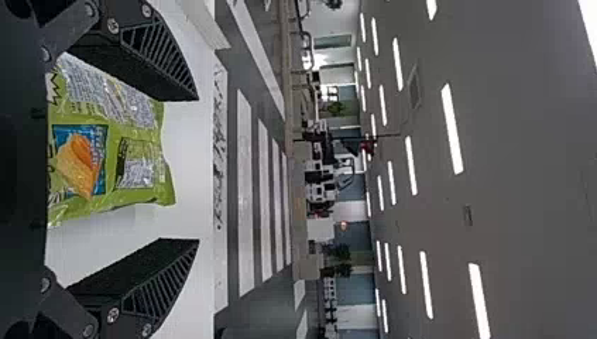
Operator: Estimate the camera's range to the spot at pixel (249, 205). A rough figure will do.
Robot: Roughly 358 centimeters
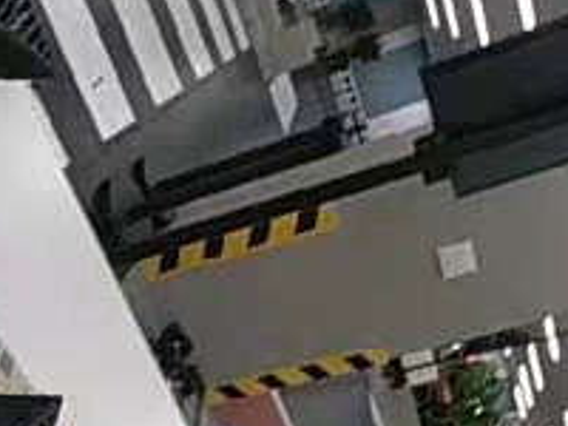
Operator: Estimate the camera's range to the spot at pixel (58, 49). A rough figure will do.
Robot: Roughly 226 centimeters
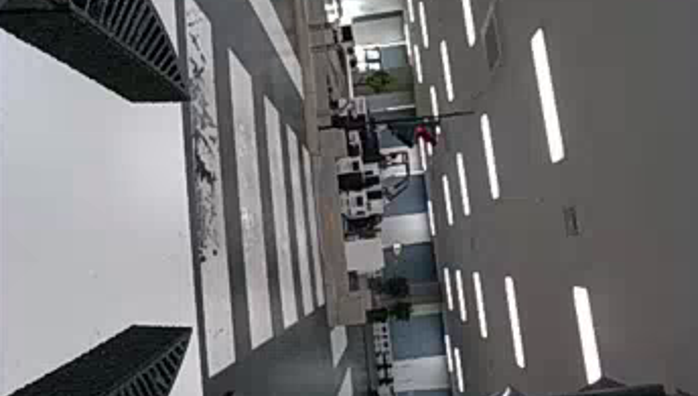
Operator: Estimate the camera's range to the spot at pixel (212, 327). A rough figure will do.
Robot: Roughly 243 centimeters
